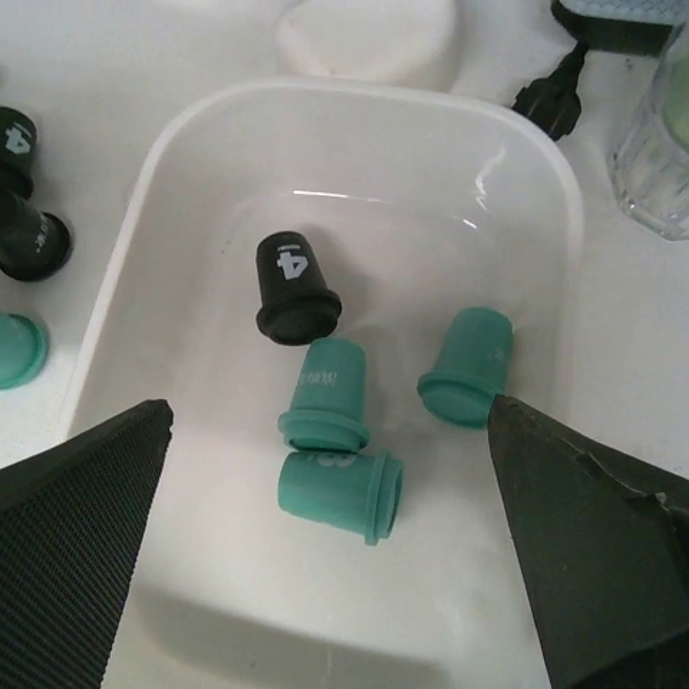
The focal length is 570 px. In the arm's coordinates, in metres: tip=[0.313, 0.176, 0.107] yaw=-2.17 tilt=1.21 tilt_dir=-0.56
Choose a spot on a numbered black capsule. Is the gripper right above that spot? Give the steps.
Numbered black capsule: at (300, 312)
Where the gripper would land: (332, 455)
Error right in the picture ~ -0.013 m
Error up in the picture ~ 0.056 m
Picture right, in the arm's axes = (cos(yaw), sin(yaw)) = (cos(-2.17), sin(-2.17)) = (-0.564, -0.826)
Picture up, in the arm's axes = (-sin(yaw), cos(yaw)) = (0.826, -0.564)
Move = error right * picture right + error up * picture up = -0.013 * (-0.564, -0.826) + 0.056 * (0.826, -0.564) = (0.054, -0.021) m
Target = tip + move = (0.313, 0.176) + (0.054, -0.021) = (0.367, 0.155) m
Distance to move = sqrt(0.054**2 + (-0.021)**2) = 0.058 m
Lined up (within 0.02 m)? 0.058 >= 0.02, so no
